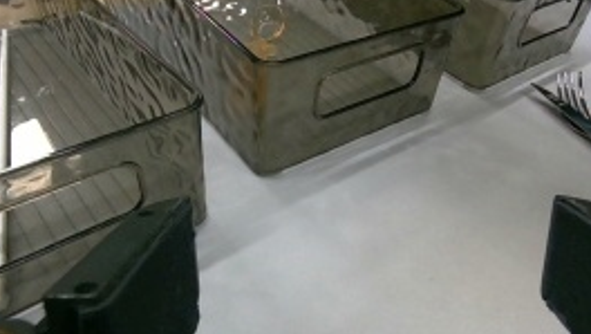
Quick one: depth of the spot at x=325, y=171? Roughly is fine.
About 0.30 m
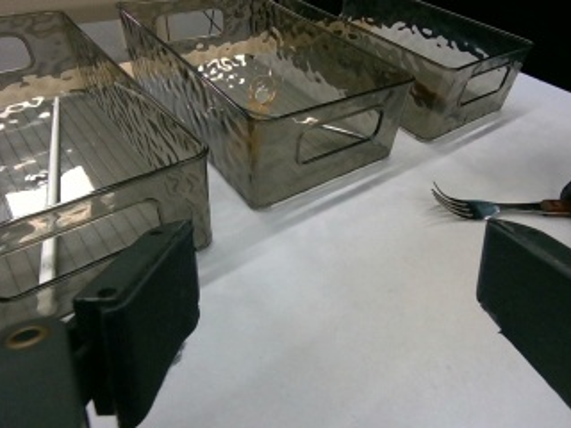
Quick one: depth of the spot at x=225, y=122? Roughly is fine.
About 0.27 m
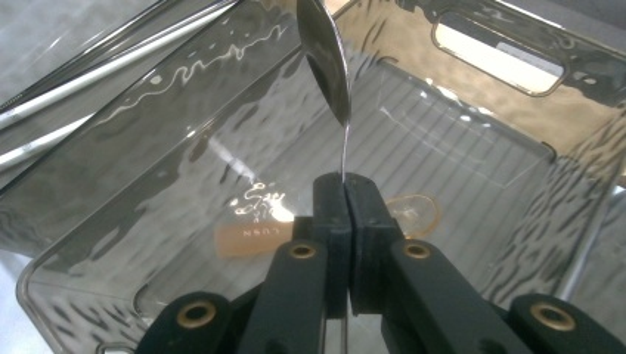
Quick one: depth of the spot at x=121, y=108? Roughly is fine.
About 0.16 m
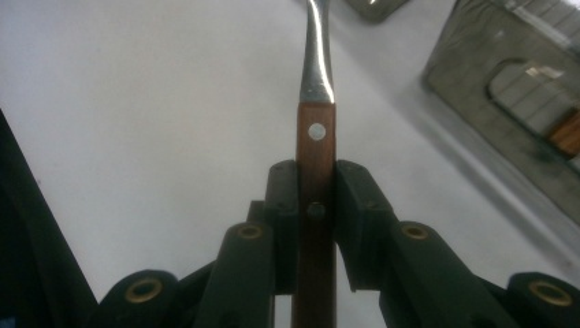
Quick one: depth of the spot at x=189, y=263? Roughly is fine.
About 0.18 m
